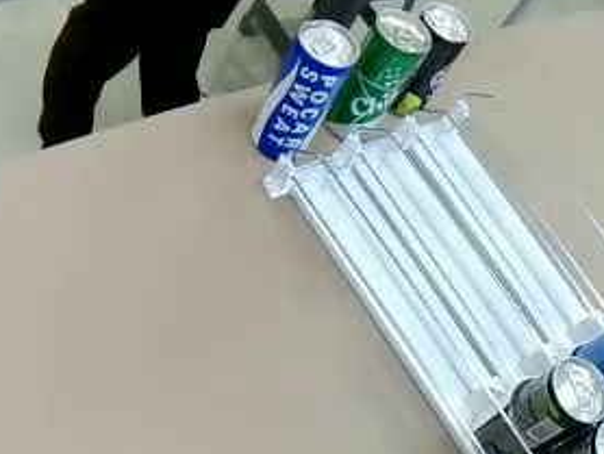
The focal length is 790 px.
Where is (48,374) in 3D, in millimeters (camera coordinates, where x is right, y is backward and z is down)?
(-182, -538, 102)

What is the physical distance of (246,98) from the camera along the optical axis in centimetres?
73.5

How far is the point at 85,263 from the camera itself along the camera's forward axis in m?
0.594

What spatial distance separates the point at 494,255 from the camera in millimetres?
736

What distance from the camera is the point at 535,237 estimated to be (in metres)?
0.773

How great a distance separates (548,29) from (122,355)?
725 mm

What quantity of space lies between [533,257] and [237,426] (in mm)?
354

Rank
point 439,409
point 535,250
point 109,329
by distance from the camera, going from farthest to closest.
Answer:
point 535,250 > point 439,409 > point 109,329

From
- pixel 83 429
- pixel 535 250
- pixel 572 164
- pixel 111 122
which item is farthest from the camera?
pixel 111 122

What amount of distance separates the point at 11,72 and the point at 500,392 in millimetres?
1475

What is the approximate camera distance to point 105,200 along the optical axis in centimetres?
62.8

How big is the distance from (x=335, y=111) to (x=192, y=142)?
0.140 meters

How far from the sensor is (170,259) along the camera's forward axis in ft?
2.039

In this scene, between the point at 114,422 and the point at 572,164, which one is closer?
the point at 114,422

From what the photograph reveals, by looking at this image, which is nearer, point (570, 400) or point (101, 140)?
point (570, 400)

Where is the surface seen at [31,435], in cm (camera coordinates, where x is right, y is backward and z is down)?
(-18.9, -51.0, 14.0)

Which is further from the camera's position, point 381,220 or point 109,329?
point 381,220

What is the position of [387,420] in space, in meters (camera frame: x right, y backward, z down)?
(0.068, -0.609, 0.153)

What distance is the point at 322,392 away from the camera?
605 millimetres

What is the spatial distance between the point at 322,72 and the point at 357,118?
112 millimetres

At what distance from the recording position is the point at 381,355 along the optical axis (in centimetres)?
63.9

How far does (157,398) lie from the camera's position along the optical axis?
55.7 cm

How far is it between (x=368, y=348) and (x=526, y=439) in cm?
15.2
